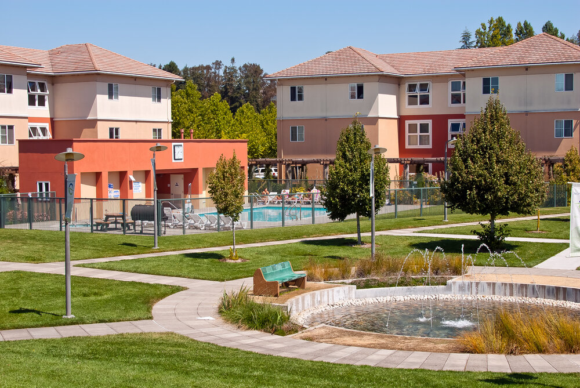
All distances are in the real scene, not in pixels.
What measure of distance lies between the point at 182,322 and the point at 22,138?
1459 inches

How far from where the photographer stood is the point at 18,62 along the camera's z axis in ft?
147

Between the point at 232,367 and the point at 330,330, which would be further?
the point at 330,330

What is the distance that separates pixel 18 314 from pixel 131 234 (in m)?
15.0

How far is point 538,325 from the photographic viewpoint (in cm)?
1262

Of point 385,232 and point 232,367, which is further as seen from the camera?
point 385,232

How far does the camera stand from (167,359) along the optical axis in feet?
36.2

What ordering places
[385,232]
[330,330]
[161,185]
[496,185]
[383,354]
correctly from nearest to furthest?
[383,354] < [330,330] < [496,185] < [385,232] < [161,185]

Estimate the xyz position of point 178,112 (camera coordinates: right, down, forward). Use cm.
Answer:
(-1150, -837, 6800)

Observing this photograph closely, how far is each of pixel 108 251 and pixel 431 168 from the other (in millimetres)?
34960

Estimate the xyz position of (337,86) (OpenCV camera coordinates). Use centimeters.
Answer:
(387, -880, 5409)

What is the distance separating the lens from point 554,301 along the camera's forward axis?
17.2 m

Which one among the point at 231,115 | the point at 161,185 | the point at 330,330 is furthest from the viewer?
the point at 231,115

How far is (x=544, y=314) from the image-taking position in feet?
48.3

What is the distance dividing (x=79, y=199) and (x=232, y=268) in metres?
12.6

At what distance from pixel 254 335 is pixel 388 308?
4.61 meters

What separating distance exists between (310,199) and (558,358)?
106ft

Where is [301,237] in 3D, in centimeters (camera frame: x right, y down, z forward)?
(51, 195, 2955)

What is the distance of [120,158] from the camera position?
41.3 meters

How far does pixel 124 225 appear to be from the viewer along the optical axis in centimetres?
2983

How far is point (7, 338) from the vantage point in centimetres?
1288

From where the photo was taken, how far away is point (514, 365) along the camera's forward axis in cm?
1112

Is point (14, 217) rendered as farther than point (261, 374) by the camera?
Yes
